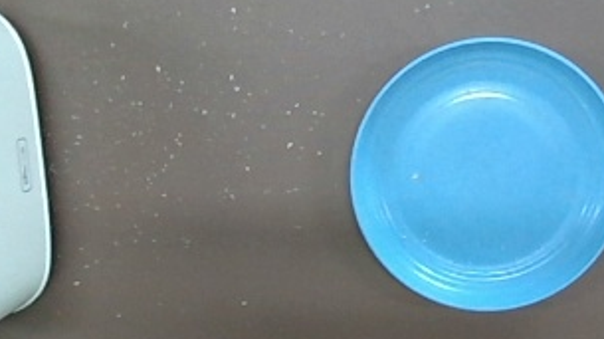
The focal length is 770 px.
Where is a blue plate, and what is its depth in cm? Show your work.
Pixel: (490, 165)
Edges: (489, 38), (489, 310)
Size in pixels = 310 - 38 = 272 px
Real size: about 19.7 cm
Distance = focal length * real size / size in pixels = 770 * 19.7 / 272 = 55.8 cm
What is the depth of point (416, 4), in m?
0.55
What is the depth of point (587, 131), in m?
0.55
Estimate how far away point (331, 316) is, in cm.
59.4
